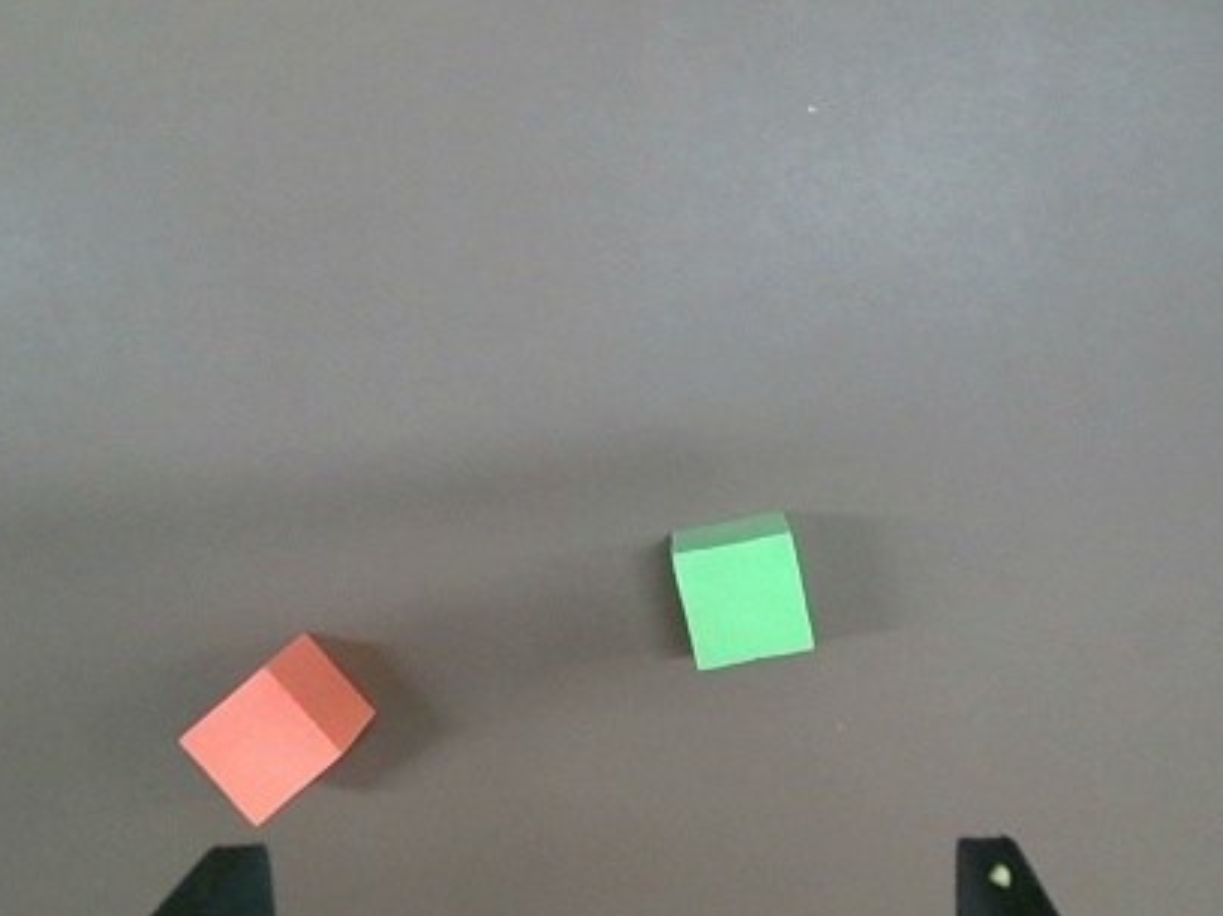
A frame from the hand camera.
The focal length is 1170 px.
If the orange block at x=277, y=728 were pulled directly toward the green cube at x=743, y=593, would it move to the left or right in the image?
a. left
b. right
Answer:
b. right
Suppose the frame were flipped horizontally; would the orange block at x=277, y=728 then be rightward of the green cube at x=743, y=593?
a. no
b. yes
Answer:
b. yes
